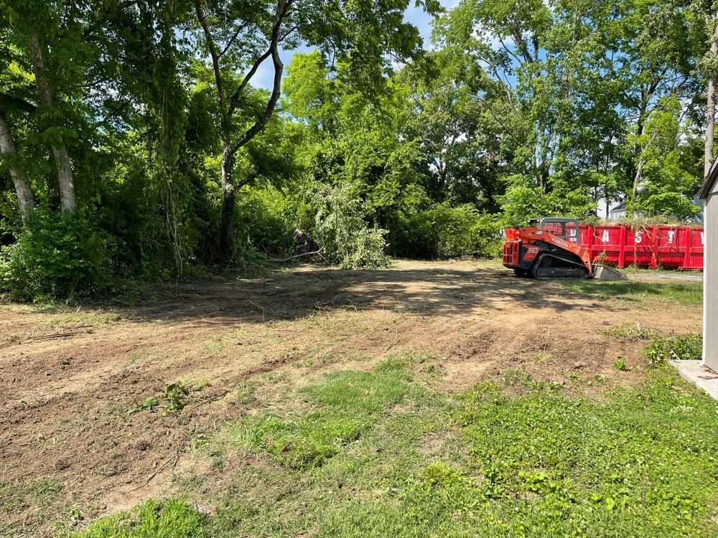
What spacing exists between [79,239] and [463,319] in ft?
25.5

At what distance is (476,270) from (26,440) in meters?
16.7

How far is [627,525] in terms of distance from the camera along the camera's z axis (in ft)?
8.63

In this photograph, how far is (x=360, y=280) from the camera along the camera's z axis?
13938 mm

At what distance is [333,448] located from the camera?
3.46m

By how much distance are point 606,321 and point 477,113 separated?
2933 cm

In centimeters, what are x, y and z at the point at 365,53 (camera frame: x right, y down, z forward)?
(21, -671, 1379)

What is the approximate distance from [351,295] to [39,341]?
6.28m

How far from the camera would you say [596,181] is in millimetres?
27281

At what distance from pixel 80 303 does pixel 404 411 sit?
7.56 metres

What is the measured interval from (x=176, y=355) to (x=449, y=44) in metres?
31.1

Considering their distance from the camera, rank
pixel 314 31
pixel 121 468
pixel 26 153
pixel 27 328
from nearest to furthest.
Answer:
pixel 121 468
pixel 27 328
pixel 26 153
pixel 314 31

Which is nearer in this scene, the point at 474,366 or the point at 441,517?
the point at 441,517

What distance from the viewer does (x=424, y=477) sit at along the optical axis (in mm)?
3119

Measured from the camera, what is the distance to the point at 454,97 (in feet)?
108

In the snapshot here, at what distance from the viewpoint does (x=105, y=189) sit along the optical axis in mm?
10789

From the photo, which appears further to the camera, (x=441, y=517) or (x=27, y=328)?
(x=27, y=328)

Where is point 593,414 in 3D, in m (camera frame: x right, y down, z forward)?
(2.20, 1.37, 4.17)

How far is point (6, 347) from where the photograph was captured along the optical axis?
19.6ft

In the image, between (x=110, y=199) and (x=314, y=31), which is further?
(x=314, y=31)

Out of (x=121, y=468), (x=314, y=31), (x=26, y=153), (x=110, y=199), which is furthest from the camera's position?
(x=314, y=31)

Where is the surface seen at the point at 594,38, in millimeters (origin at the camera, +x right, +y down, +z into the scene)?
(13275, -12993, 24953)

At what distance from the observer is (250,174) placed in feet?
52.3
